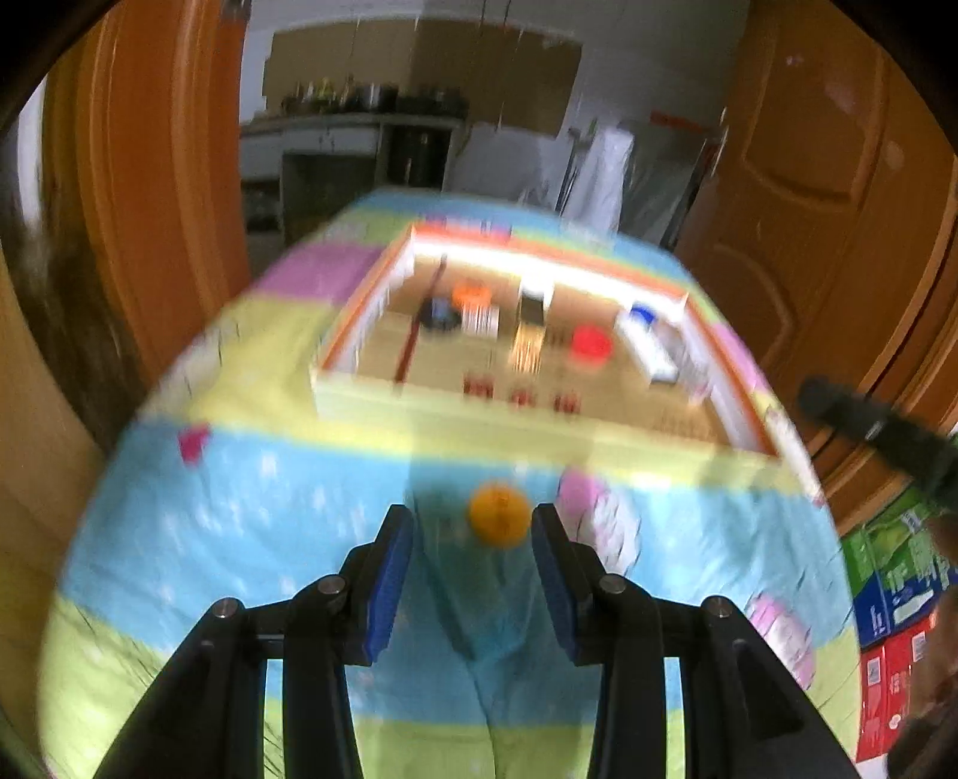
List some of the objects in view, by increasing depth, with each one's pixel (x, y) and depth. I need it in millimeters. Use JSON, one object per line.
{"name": "orange ball", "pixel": [499, 514], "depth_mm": 162}
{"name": "dark blue round object", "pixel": [435, 314], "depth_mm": 236}
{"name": "red bottle cap", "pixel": [593, 344], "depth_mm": 254}

